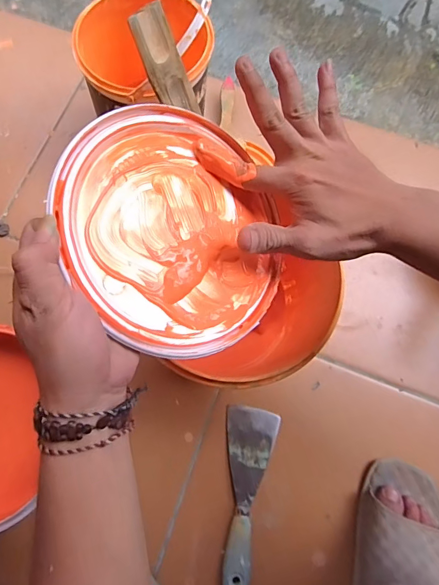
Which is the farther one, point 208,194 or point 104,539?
point 208,194

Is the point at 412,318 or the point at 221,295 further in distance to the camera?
the point at 412,318

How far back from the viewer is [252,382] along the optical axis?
0.398 meters

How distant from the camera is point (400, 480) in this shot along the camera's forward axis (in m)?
0.568

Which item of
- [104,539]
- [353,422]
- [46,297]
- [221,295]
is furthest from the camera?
[353,422]

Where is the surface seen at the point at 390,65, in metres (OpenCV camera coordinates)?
(0.324, -0.439, 0.771)

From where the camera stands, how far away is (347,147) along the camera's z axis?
30.9cm

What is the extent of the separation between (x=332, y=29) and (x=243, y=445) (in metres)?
0.800

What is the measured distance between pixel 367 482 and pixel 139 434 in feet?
0.960

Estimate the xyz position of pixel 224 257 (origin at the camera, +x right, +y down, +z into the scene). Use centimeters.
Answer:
(0.2, -2.8, 30.3)

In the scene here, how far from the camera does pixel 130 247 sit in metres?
0.263

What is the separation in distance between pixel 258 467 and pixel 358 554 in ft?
0.467

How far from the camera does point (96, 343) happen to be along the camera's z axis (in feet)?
0.745

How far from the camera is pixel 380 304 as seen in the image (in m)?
0.616

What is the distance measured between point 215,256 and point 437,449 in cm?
46.8

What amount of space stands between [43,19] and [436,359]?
2.888 ft

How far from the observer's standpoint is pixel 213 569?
0.535 meters

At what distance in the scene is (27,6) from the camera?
695 millimetres

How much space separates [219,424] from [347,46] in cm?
74.3

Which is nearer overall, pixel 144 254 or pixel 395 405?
pixel 144 254

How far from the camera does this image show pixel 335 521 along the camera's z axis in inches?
22.20

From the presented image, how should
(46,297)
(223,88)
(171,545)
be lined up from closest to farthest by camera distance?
1. (46,297)
2. (171,545)
3. (223,88)

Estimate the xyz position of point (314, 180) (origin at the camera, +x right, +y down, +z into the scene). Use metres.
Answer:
(0.066, -0.081, 0.289)
